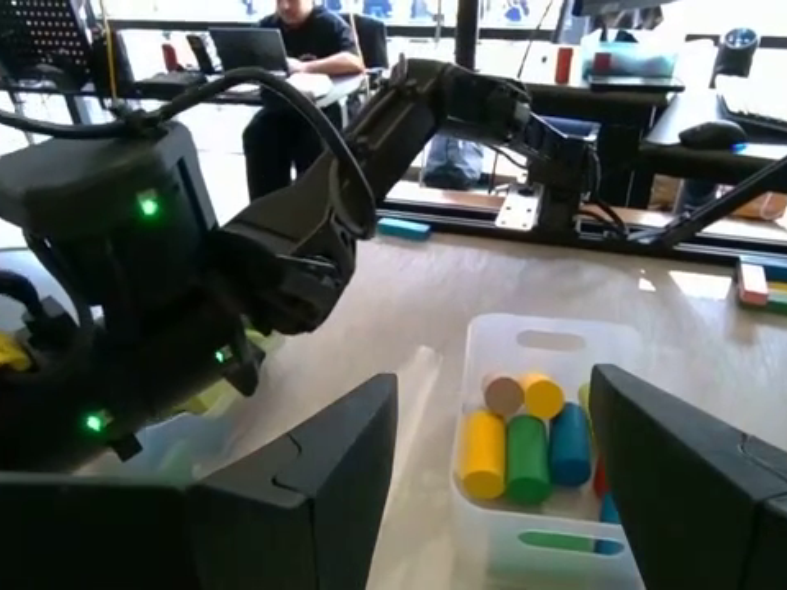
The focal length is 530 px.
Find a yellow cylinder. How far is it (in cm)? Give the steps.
Pixel: (481, 461)
Edges: (459, 454), (504, 454)
Apparent size = 504 - 459 = 45 px
Physical size ≈ 3.2 cm
Depth = focal length × physical size / apparent size = 530 × 3.2 / 45 = 37.7 cm
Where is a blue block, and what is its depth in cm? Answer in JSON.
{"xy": [397, 228], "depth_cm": 75.2}
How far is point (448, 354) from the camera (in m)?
0.529
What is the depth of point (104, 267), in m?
0.213
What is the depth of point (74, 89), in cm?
212.3
